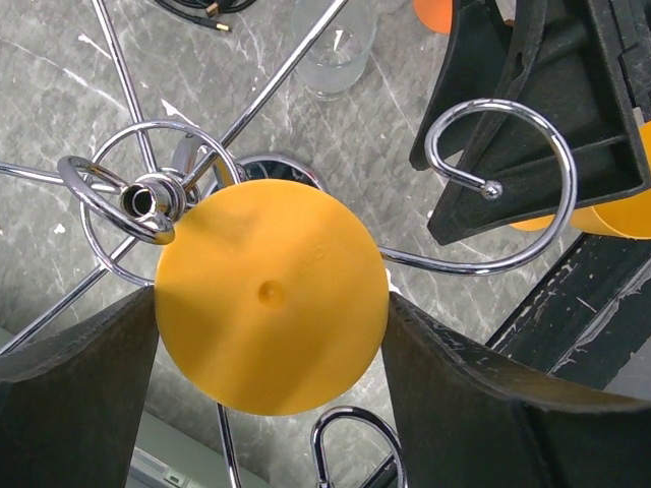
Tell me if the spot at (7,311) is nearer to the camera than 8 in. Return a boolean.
false
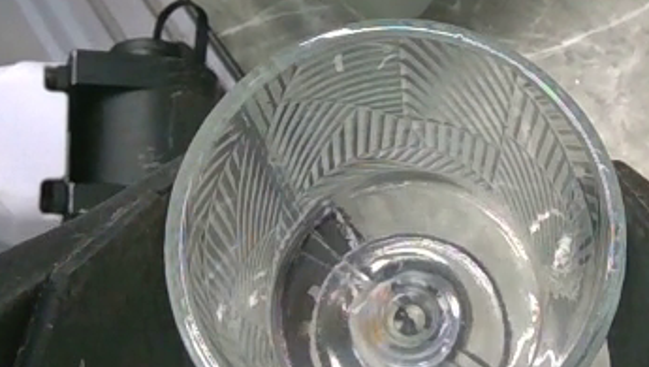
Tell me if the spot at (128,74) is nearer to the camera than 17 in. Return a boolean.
true
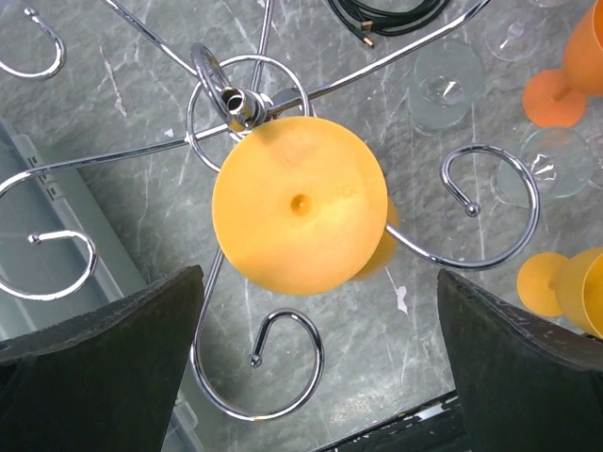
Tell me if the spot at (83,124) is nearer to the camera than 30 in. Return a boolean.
true
